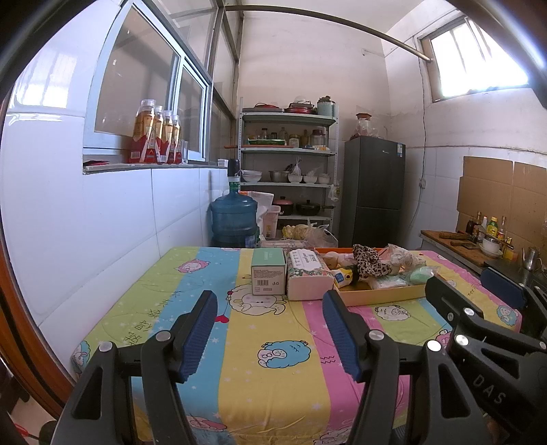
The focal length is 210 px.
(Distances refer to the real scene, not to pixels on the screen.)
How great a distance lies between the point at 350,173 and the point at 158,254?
2040 millimetres

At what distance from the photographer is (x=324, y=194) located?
232.2cm

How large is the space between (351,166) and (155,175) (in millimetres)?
1994

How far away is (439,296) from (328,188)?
2.18 m

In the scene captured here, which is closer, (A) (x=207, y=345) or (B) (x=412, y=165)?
(A) (x=207, y=345)

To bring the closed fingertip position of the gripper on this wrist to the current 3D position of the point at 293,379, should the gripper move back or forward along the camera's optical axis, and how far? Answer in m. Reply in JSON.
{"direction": "forward", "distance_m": 0.087}

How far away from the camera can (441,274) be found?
45.4cm

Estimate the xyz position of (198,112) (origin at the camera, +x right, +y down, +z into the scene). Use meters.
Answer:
(-0.453, -0.780, 1.069)

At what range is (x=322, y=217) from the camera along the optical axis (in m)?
2.12

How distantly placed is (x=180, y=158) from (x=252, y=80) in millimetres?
2106

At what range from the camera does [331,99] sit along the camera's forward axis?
2075mm

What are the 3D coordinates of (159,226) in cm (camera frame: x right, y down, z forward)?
(-33.6, -3.9, 56.8)

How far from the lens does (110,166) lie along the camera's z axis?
1.033ft

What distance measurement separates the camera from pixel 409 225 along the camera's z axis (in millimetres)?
1986

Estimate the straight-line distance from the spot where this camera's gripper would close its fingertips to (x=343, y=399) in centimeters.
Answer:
18.2

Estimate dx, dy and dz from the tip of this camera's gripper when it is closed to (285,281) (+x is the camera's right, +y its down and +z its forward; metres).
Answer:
(0.026, 0.045, 0.263)

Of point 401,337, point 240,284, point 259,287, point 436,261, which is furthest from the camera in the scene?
point 436,261

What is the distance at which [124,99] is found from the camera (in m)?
0.39

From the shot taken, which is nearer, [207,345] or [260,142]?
[207,345]

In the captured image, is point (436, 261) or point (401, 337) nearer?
point (401, 337)

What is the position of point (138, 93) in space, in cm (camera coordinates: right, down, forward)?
(-42.5, -46.7, 44.9)

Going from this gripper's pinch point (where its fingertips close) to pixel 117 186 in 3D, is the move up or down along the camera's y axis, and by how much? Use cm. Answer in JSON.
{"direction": "up", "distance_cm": 14.7}

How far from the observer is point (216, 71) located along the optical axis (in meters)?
1.34

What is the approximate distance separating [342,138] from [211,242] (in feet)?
6.59

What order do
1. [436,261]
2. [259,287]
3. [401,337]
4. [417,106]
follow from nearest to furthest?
[401,337] < [259,287] < [436,261] < [417,106]

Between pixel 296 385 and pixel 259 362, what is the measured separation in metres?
0.06

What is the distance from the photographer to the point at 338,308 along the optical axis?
0.10 meters
